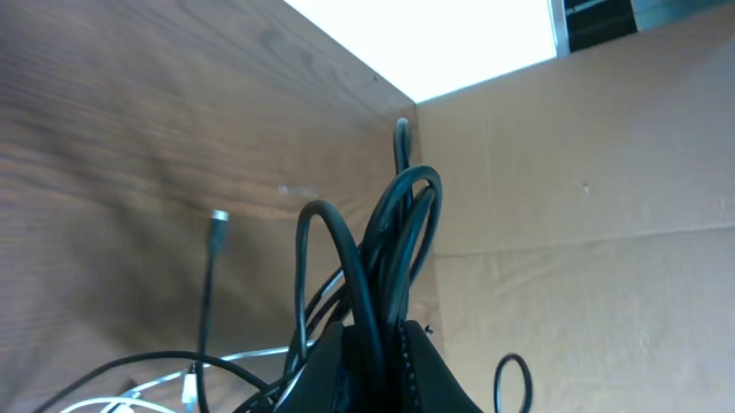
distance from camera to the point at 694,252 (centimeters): 69.3
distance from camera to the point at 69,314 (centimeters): 28.5
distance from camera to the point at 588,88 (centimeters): 80.0
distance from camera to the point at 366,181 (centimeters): 72.1
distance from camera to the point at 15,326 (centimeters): 25.8
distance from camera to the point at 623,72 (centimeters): 77.0
